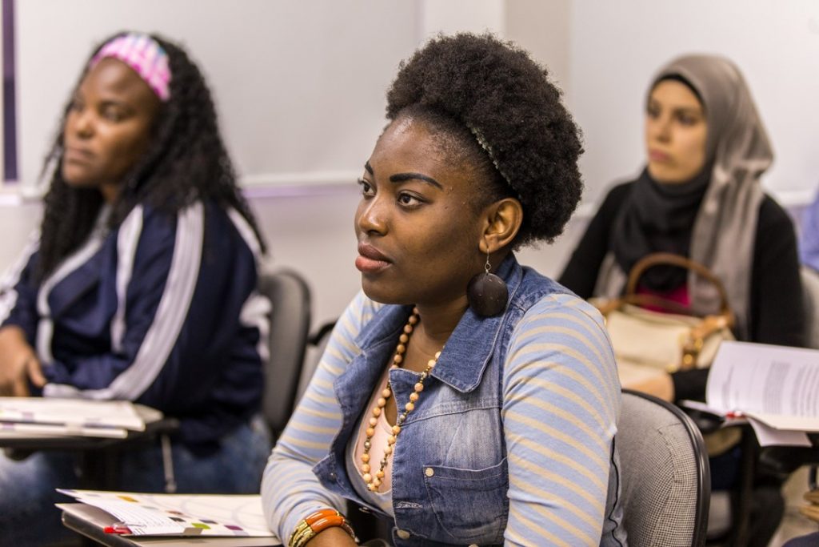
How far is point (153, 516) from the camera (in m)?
2.193
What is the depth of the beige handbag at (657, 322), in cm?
297.3
